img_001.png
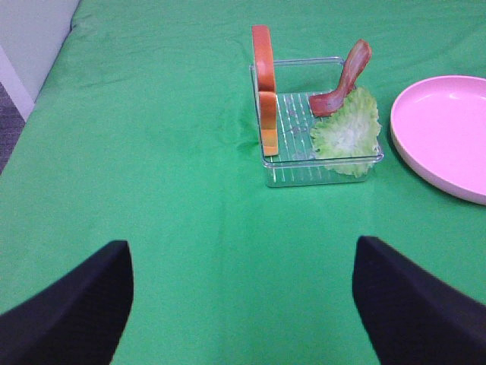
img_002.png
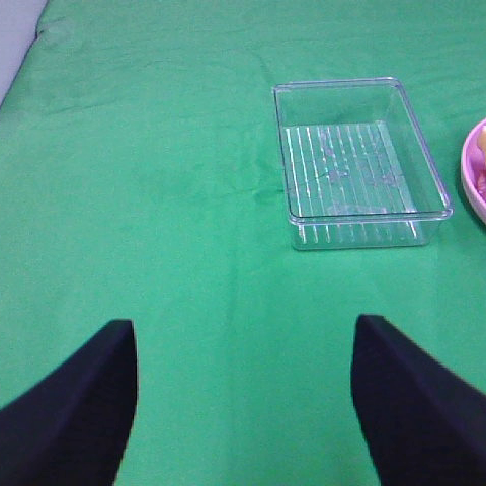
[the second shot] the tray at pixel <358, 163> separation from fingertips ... 16 in
